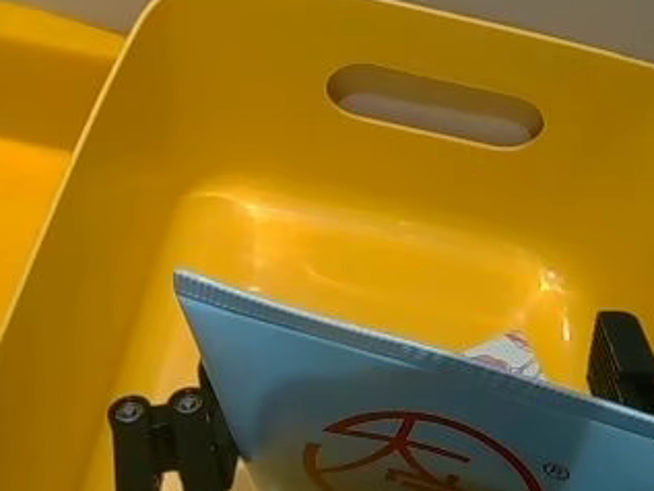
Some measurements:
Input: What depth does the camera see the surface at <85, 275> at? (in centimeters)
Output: Roughly 24.3 centimeters from the viewpoint.
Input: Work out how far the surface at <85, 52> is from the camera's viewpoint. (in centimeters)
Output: The depth is 29.1 centimeters.
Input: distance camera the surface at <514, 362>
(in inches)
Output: It's about 11.5 inches away.
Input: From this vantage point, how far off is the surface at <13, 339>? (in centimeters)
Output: 19.9 centimeters from the camera.
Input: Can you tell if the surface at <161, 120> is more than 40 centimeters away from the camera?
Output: no
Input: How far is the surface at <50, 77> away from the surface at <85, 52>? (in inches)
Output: 0.9 inches or so.
